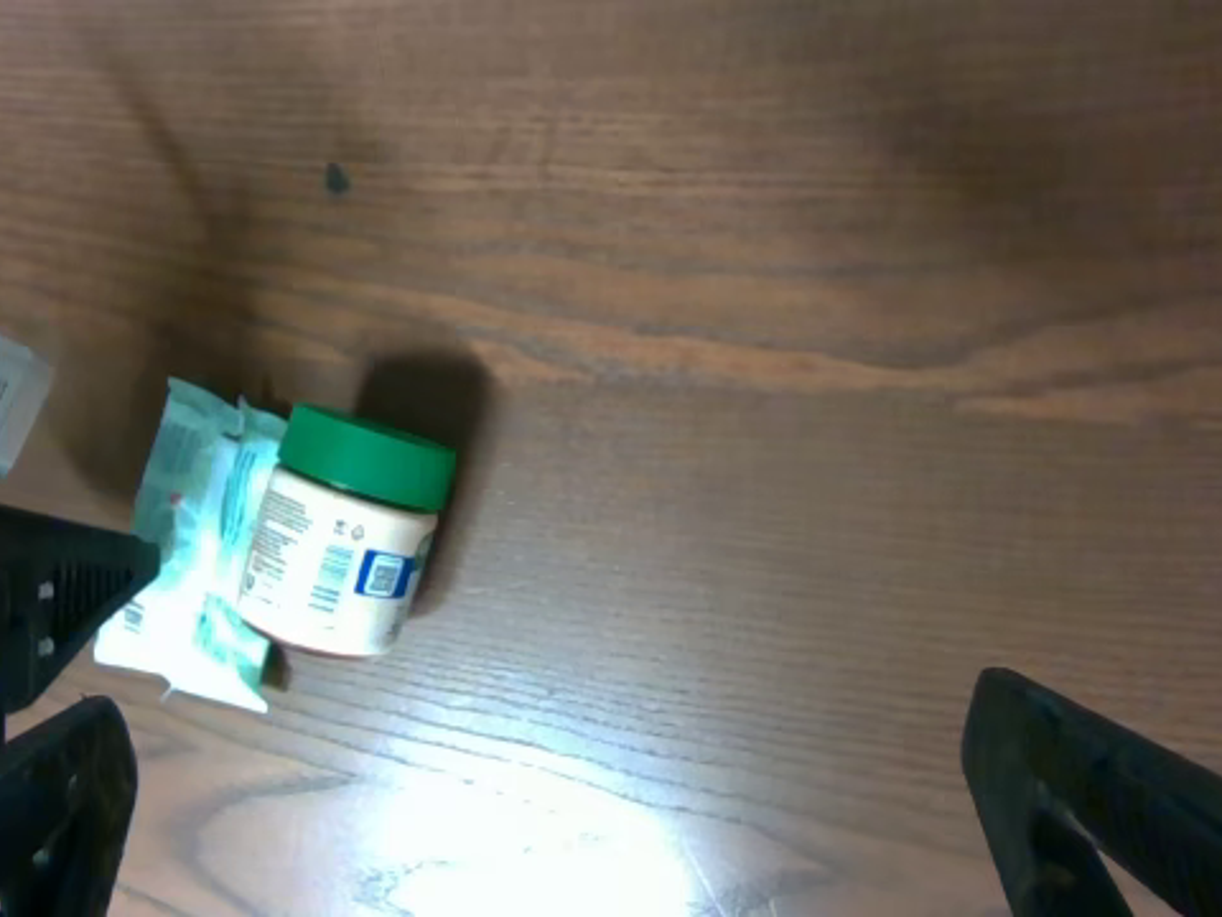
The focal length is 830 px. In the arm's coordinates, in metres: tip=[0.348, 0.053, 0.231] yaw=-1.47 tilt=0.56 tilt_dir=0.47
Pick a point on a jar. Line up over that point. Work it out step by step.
Jar: at (360, 485)
Where the gripper would land: (664, 596)
Error right in the picture ≈ -0.103 m
Error up in the picture ≈ 0.042 m
Picture right, in the arm's axes = (cos(yaw), sin(yaw)) = (cos(-1.47), sin(-1.47)) = (0.101, -0.995)
Picture up, in the arm's axes = (-sin(yaw), cos(yaw)) = (0.995, 0.101)
Move = error right × picture right + error up × picture up = -0.103 × (0.101, -0.995) + 0.042 × (0.995, 0.101) = (0.031, 0.107) m
New position = tip + move = (0.348, 0.053) + (0.031, 0.107) = (0.379, 0.160) m
Length of the move = √(0.031² + 0.107²) = 0.111 m
Lined up before moving (within 0.02 m)? 0.111 ≥ 0.02, so no
